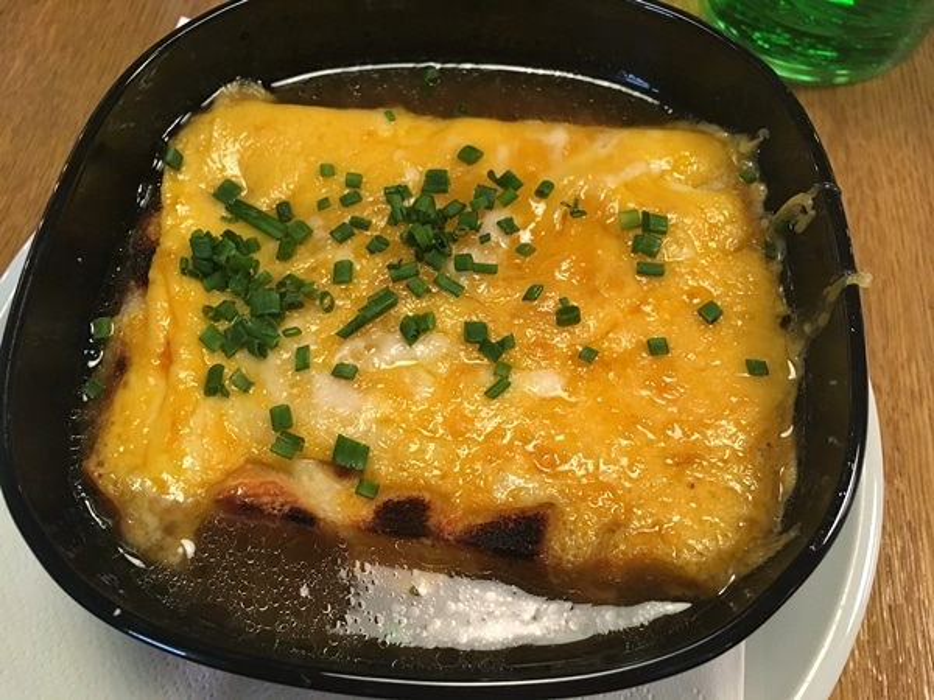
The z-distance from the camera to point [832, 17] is 13 inches.
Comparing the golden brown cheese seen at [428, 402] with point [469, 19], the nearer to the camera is the golden brown cheese seen at [428, 402].
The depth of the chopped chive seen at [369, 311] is 10 inches.
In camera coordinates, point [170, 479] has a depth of 10 inches.
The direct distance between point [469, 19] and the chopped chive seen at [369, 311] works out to 3 inches.
